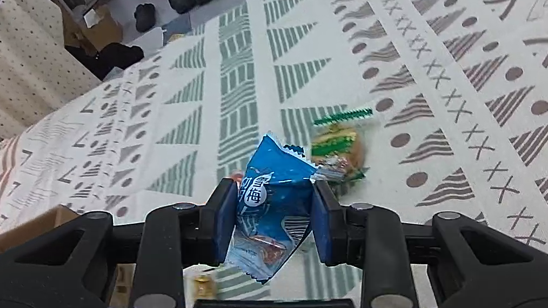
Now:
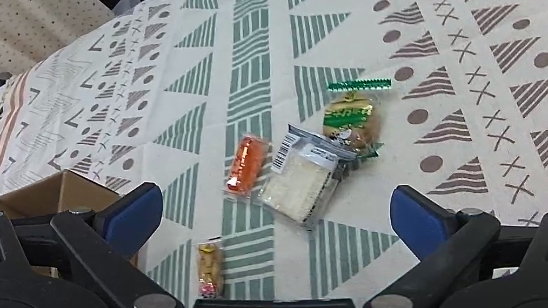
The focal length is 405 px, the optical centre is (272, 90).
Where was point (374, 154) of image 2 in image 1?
[361, 176]
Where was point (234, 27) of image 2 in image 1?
[222, 81]
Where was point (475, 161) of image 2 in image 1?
[459, 171]
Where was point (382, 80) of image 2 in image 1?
[364, 110]
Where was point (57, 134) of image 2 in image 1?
[49, 191]
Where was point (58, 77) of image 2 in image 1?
[49, 138]
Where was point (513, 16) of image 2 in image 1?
[482, 41]
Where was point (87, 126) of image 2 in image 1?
[80, 181]
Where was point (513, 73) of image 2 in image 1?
[486, 89]
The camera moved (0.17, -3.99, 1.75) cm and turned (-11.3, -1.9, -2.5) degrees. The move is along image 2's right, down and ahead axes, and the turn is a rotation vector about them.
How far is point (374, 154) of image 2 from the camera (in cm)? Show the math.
Match in image 1: (361, 176)
Lens distortion: small
Corrected for the turn = (361, 176) rotated by (11.3, 1.9, 2.5) degrees = (371, 99)
Disparity in y = 99 - 154 = -55 px
Pixels from centre = 99 - 90 = 9 px
Depth = (focal length * move down - pixels from centre * move ahead) / disparity = (405 * (-3.99) - 9 * 1.75) / (-55) = (-1615.95 - 15.75) / (-55) = -1631.7 / (-55) = 29.7 cm
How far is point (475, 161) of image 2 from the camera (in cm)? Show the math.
Match in image 1: (459, 171)
Lens distortion: too large to triangulate
Estimated depth ~ 27.2 cm
